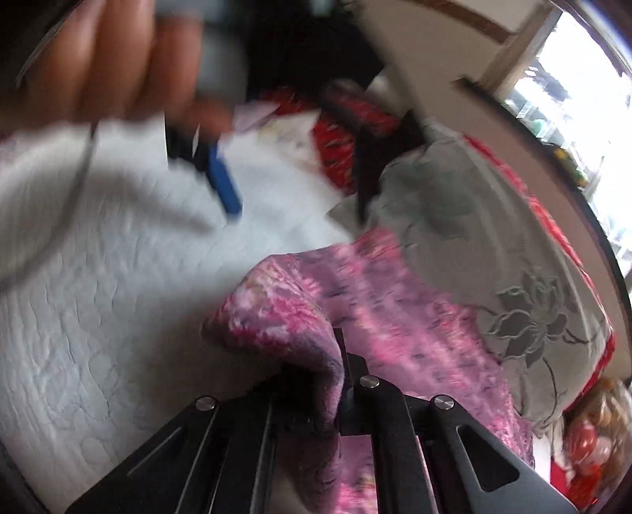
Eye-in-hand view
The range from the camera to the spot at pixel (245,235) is 21 centimeters.
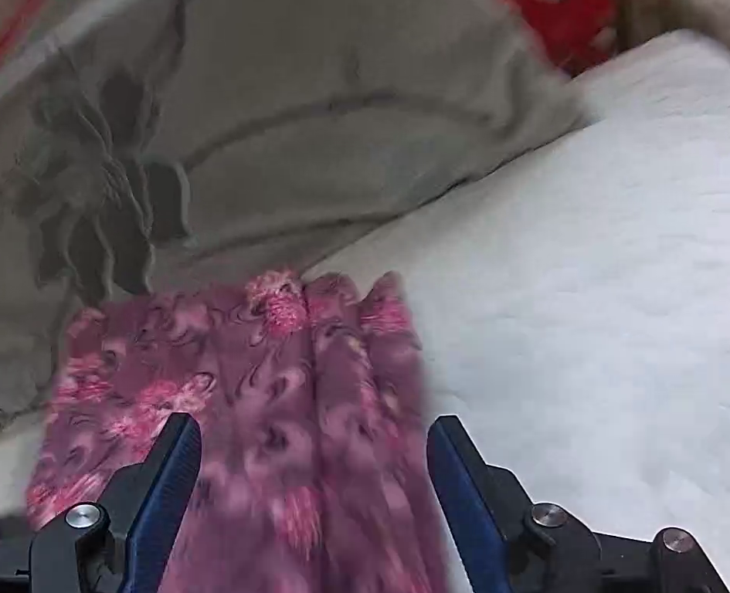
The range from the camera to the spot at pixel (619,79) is 29 centimeters.
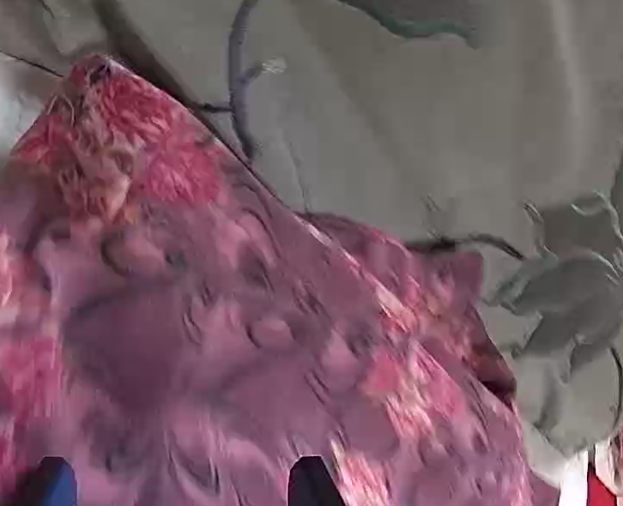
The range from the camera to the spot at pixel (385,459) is 20 centimeters.
